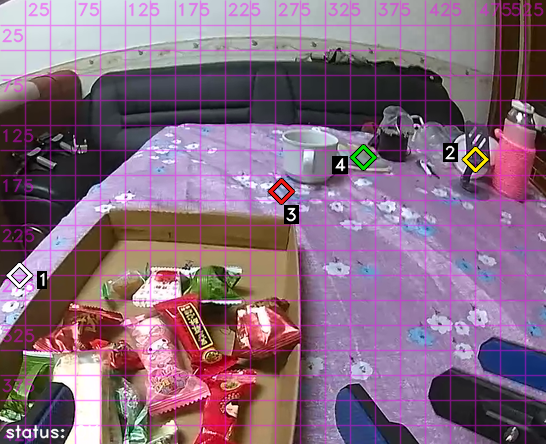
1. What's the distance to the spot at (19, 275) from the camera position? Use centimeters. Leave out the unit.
29.6
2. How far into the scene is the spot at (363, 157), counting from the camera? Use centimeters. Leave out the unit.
62.9
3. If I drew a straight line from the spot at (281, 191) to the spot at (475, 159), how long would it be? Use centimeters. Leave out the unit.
37.5
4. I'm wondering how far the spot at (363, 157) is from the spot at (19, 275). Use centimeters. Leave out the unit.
57.9
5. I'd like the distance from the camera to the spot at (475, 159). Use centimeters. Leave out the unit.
54.5
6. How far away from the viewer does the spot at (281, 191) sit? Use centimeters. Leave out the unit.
47.7
